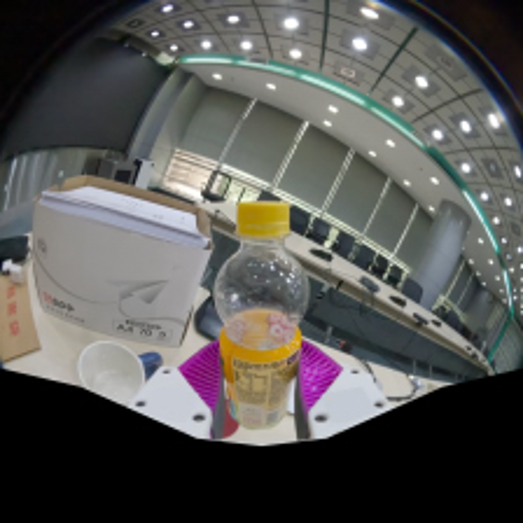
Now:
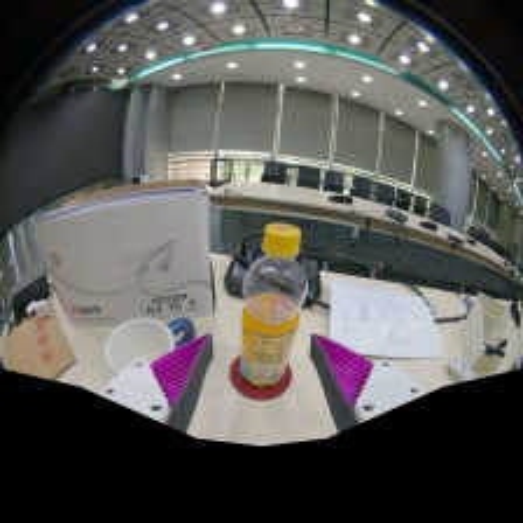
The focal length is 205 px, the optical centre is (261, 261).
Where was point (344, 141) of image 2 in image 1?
[343, 195]
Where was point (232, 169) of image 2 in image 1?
[228, 186]
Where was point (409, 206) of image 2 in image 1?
[384, 274]
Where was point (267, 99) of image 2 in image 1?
[287, 131]
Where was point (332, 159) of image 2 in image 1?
[325, 209]
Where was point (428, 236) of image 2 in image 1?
[394, 311]
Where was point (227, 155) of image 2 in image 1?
[229, 171]
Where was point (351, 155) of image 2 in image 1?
[344, 210]
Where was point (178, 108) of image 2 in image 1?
[204, 108]
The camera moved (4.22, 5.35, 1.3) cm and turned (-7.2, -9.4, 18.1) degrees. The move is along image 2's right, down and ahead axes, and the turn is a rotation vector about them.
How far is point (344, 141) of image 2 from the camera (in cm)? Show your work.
Match in image 1: (343, 195)
Lens distortion: too large to triangulate
Estimated depth ≈ 413.7 cm
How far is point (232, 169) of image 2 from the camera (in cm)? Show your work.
Match in image 1: (228, 186)
Lens distortion: too large to triangulate
Estimated depth ≈ 434.0 cm
